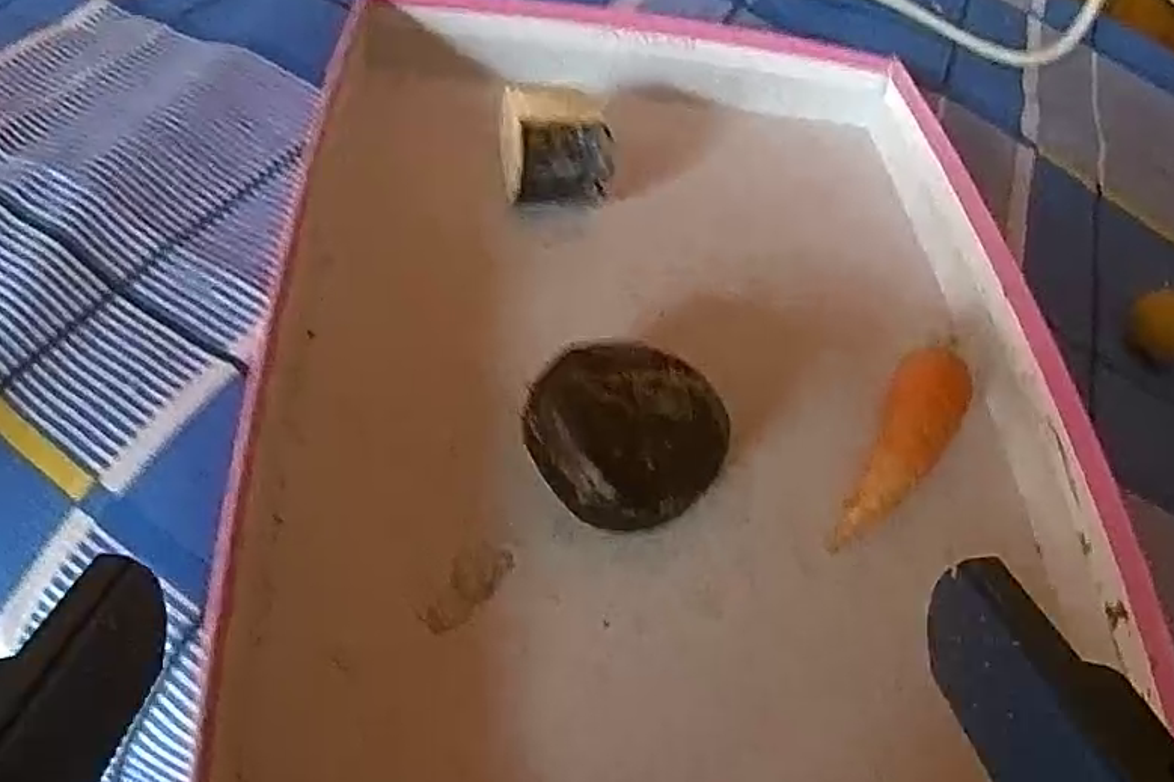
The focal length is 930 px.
Q1. How wide does the dark round fruit at 623,425 measure in centimeters?
A1. 4cm

Q2. If you stretched a string from the dark round fruit at 623,425 straight to the small orange carrot at 924,406, how long would it be in centimeters?
A2. 8cm

Q3. Checking: how far is the dark round fruit at 623,425 from my camera right now in centimeters?
A3. 18cm

